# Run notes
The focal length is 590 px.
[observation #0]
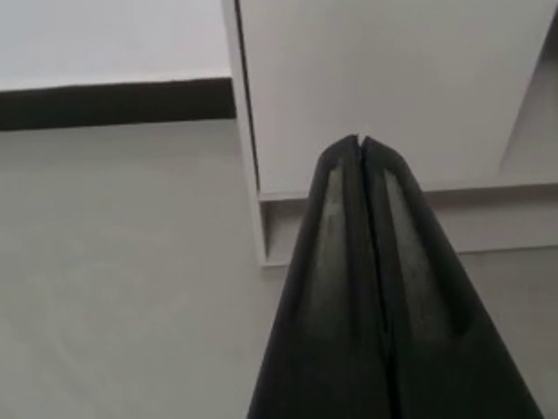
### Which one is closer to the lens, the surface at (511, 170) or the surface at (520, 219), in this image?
the surface at (511, 170)

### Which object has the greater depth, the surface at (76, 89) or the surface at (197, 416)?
the surface at (76, 89)

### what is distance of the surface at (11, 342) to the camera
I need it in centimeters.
63.0cm

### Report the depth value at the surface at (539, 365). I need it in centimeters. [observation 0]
60.4cm

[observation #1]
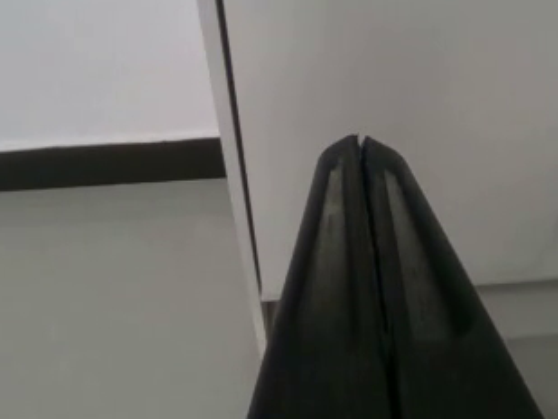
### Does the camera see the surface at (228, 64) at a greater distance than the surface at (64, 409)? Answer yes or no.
no

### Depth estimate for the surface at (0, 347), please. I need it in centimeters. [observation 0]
62.7cm

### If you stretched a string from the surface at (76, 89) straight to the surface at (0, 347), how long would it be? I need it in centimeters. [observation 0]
30.8cm

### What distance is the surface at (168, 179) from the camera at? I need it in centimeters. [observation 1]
69.4cm

